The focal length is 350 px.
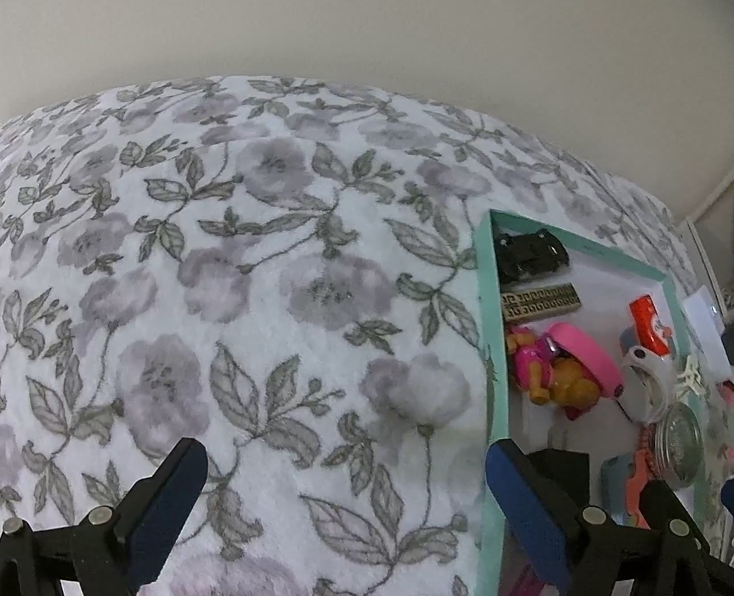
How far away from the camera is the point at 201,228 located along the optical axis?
234 mm

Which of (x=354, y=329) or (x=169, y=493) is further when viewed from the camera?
(x=354, y=329)

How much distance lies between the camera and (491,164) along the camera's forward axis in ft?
1.061

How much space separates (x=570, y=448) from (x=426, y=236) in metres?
0.182

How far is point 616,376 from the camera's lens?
0.171 m

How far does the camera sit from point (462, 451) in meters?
0.183

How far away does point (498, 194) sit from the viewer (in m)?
0.299

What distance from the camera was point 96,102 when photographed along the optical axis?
33.4 cm

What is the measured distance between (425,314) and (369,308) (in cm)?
3.6

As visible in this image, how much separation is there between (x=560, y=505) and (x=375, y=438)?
125 mm

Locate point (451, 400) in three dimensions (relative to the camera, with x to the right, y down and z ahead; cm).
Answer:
(5.1, 5.9, 19.8)

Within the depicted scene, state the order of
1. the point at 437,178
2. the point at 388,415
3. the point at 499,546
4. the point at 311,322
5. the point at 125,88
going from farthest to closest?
the point at 125,88 → the point at 437,178 → the point at 311,322 → the point at 388,415 → the point at 499,546

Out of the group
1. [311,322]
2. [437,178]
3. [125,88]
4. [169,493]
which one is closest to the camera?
[169,493]

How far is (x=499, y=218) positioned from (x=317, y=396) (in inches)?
7.16

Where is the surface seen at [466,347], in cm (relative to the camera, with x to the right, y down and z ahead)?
(6.3, 3.1, 21.7)

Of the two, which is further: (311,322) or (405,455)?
(311,322)

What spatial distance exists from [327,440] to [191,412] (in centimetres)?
7.9

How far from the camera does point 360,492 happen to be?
0.164 metres

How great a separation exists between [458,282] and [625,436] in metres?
0.178

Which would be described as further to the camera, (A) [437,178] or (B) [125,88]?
(B) [125,88]

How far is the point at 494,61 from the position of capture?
333 millimetres

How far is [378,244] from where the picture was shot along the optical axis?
9.71 inches

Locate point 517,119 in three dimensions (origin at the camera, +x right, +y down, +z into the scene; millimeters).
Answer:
(196, -238, 387)
